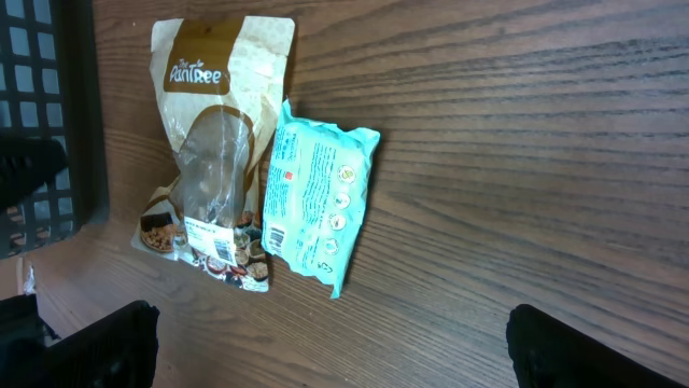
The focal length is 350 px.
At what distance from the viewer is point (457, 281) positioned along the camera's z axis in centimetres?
22.0

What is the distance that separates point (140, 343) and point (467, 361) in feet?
0.668

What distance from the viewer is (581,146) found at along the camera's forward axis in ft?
0.570

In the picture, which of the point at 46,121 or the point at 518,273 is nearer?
the point at 518,273

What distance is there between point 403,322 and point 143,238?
0.245 m

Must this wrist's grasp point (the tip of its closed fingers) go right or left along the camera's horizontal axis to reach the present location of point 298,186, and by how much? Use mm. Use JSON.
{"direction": "left", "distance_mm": 30}

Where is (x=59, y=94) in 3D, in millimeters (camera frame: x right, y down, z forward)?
(-318, -111, 389)

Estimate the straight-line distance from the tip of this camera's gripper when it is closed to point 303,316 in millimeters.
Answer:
219

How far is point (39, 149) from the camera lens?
0.577 feet

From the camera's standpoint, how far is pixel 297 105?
26.7 cm

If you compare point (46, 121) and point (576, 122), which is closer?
point (576, 122)

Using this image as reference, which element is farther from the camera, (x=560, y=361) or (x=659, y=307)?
(x=659, y=307)

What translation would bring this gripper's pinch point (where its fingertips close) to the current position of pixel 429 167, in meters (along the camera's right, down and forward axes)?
(0.055, -0.050, 0.124)

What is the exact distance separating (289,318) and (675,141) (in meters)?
0.284

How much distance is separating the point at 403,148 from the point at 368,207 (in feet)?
0.161

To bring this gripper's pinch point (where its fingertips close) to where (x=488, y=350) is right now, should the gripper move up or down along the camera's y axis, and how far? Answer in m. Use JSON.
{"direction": "down", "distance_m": 0.064}

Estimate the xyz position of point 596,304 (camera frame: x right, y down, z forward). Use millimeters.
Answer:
(133, 58, 181)

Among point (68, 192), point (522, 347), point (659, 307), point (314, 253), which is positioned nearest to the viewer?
point (522, 347)

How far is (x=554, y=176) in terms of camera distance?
0.598 feet

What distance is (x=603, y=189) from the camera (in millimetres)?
172

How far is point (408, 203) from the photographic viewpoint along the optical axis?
0.230 meters

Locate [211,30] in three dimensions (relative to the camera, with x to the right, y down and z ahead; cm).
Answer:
(-10.3, -12.8, 27.5)

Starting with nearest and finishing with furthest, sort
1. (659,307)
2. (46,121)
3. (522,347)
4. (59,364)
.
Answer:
(59,364)
(522,347)
(659,307)
(46,121)

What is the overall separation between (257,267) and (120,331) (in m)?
0.223

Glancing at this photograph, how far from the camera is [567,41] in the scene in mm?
170

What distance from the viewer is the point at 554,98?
0.177 metres

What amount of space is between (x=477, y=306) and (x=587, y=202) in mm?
87
